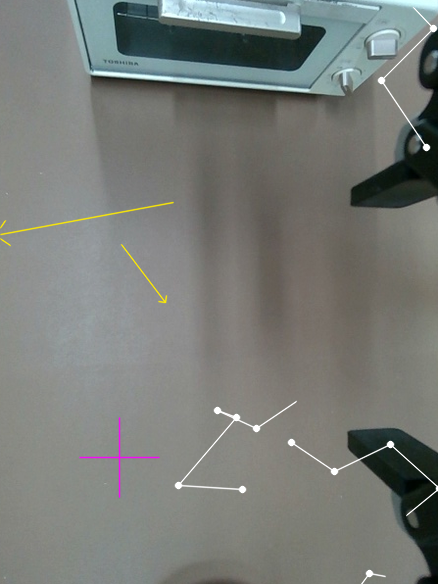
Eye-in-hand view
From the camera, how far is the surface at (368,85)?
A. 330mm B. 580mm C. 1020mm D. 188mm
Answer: B. 580mm
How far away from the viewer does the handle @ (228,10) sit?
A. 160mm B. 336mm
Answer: B. 336mm
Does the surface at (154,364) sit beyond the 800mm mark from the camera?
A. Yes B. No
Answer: B. No
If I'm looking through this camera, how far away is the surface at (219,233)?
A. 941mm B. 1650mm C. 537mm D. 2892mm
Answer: C. 537mm
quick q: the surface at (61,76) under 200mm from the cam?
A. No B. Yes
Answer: A. No
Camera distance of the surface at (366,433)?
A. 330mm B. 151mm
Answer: B. 151mm
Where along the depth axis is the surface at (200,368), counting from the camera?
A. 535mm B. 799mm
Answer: A. 535mm
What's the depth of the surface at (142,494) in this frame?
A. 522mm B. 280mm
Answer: A. 522mm
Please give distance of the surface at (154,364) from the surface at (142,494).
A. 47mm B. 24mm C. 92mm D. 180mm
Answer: D. 180mm
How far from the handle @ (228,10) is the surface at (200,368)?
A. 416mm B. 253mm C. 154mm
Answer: A. 416mm
